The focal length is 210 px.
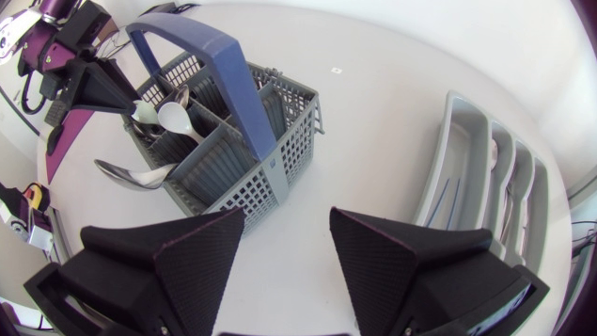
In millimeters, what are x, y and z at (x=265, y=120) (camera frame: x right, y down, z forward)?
(-21, -30, 132)

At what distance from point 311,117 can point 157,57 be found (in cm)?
58.0

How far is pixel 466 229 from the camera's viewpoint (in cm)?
19.5

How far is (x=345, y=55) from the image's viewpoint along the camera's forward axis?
0.40 metres

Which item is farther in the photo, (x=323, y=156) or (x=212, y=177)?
(x=323, y=156)

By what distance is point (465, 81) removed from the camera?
0.36 metres

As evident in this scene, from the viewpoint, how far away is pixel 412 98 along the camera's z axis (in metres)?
0.33

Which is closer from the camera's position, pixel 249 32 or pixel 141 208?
pixel 141 208

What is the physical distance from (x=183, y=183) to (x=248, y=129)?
0.10m

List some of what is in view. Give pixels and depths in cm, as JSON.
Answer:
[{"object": "basket", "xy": [270, 163], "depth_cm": 16.5}, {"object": "organizer", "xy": [467, 158], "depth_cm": 26.7}]

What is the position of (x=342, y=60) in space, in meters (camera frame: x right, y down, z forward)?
(0.091, -0.215, 0.387)

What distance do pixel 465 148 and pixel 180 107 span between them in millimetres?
409

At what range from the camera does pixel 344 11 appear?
1.599 ft

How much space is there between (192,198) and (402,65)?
450mm

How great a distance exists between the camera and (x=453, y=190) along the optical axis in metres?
0.25

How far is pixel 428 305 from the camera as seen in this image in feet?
0.13

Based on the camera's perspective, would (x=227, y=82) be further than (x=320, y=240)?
No

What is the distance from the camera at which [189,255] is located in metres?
0.06
